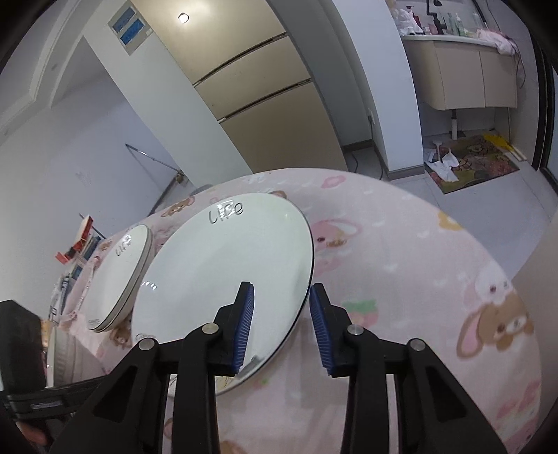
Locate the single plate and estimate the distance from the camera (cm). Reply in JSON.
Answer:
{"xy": [224, 276], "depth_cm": 20.7}

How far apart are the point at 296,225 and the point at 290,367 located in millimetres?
107

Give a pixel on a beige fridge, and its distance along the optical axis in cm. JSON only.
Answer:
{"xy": [264, 104], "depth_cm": 88.3}

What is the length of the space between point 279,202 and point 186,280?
14.0cm

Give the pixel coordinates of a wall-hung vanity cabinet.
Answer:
(466,76)

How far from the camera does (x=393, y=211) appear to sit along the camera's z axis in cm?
16.5

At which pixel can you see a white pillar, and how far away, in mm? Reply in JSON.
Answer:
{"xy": [380, 88], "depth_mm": 771}

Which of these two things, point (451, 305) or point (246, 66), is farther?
point (246, 66)

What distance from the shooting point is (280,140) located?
1031mm

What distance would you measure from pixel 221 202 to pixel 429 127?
1686 mm

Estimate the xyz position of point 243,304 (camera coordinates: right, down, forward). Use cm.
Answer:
(-1.6, 3.4, 9.6)

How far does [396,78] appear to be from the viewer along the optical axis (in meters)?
0.705

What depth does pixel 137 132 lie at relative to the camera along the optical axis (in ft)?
8.331

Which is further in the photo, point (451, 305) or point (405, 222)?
point (405, 222)

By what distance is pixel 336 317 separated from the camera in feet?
0.276

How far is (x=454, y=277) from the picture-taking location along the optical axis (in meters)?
0.106

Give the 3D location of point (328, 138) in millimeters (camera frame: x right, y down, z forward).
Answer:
(254, -477, 981)

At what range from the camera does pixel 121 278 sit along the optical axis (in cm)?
31.8

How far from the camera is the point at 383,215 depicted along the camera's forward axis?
6.57 inches

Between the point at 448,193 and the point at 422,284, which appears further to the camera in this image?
the point at 448,193

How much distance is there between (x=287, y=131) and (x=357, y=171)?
635 mm
